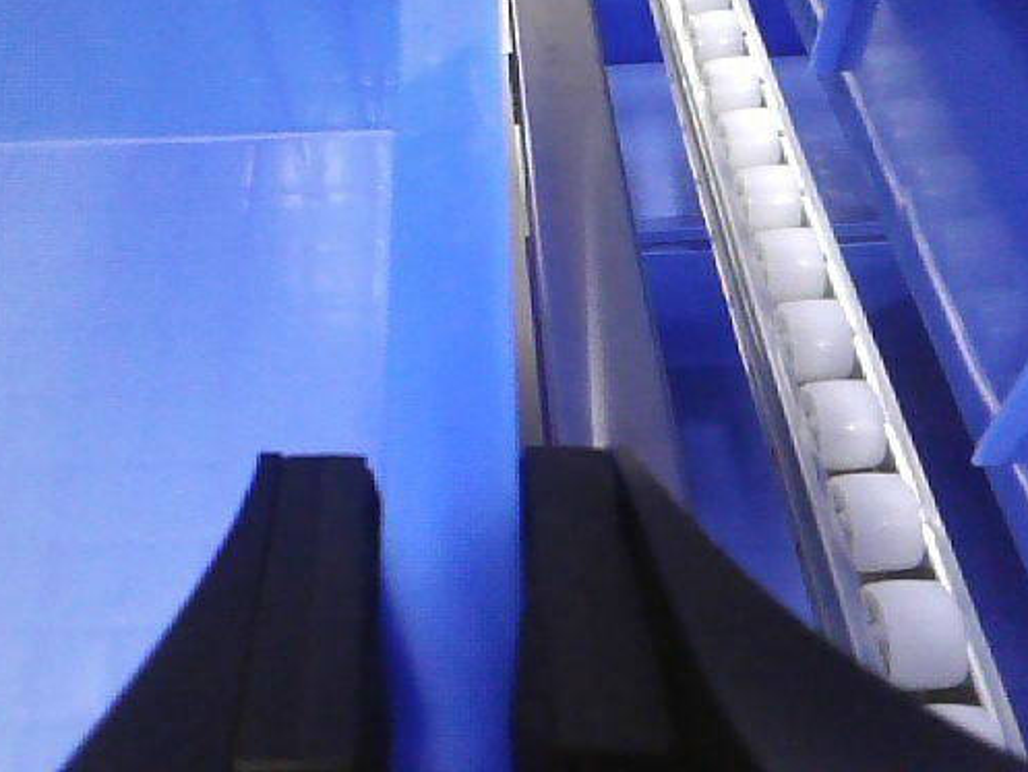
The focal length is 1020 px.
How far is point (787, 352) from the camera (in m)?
0.39
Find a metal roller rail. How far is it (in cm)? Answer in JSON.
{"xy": [888, 615], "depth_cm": 32.7}
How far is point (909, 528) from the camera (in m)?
0.34
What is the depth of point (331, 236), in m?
0.33
